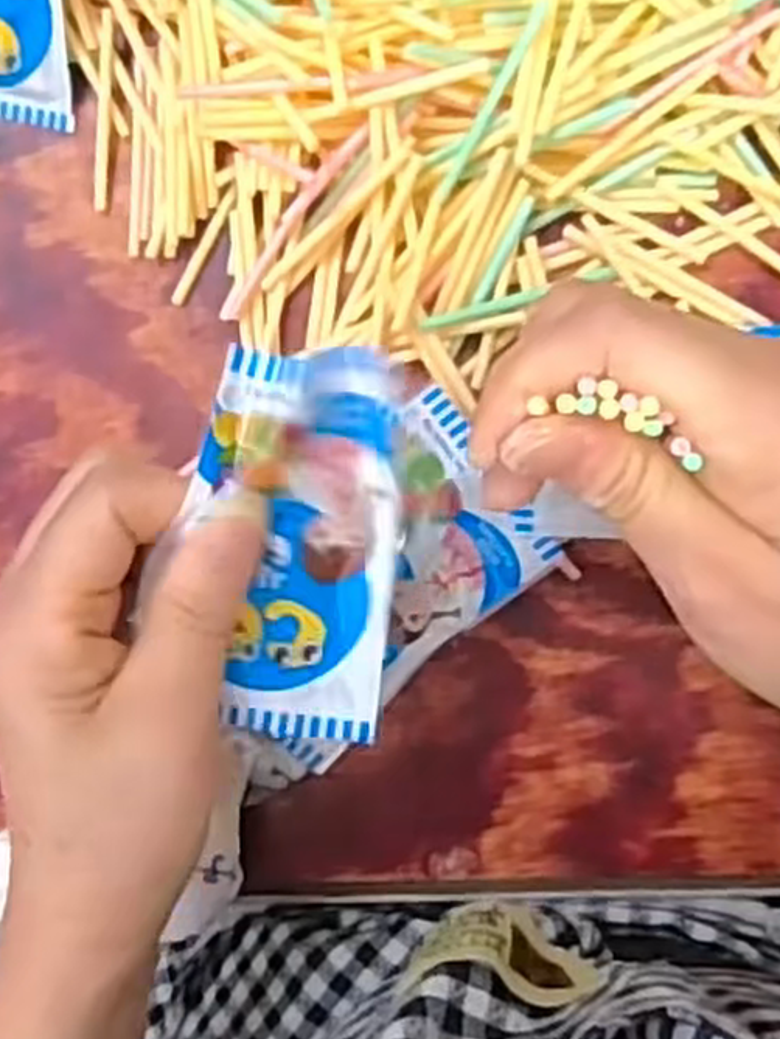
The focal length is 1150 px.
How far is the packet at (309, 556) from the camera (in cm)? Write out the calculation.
Opposite edges: (290, 356), (290, 745)
True size ~ 9.6 cm
Apparent size = 745 - 356 = 389 px
Depth = focal length * true size / apparent size = 1150 * 9.6 / 389 = 28.4 cm
